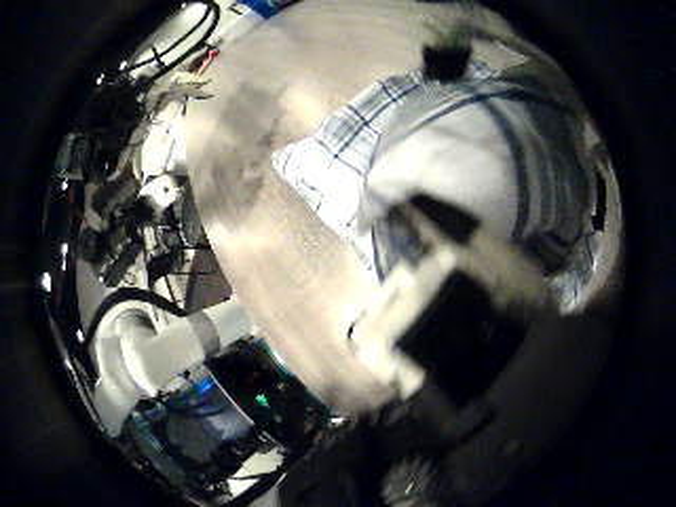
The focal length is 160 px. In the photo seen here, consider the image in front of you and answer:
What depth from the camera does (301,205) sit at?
17.5 cm

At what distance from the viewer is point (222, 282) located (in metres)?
1.586

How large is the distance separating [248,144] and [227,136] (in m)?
0.091

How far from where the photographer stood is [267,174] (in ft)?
0.628

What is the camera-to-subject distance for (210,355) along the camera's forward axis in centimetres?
23.3

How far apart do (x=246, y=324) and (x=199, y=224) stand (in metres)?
1.018

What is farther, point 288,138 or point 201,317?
point 201,317

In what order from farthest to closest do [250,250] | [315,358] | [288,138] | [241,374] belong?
[241,374]
[250,250]
[315,358]
[288,138]

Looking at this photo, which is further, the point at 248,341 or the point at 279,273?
the point at 248,341

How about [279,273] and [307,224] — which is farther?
[279,273]

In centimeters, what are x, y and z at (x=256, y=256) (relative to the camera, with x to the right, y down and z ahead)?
(-10.8, 1.0, 21.5)

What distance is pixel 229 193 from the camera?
0.230 m

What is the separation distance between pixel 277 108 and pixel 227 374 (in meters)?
0.590

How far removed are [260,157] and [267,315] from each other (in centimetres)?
23.3

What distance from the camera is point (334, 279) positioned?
6.66 inches

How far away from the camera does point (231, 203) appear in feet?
0.752

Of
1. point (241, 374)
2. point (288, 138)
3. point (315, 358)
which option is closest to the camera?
point (288, 138)

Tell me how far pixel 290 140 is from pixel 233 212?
0.143m

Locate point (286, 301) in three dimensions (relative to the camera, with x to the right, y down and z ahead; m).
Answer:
(-0.061, 0.068, 0.202)

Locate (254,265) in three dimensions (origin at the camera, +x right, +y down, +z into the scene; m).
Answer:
(-0.113, 0.023, 0.219)

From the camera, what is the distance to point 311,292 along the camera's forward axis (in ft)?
0.601

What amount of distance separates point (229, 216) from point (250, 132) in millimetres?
143

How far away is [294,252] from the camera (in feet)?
0.611
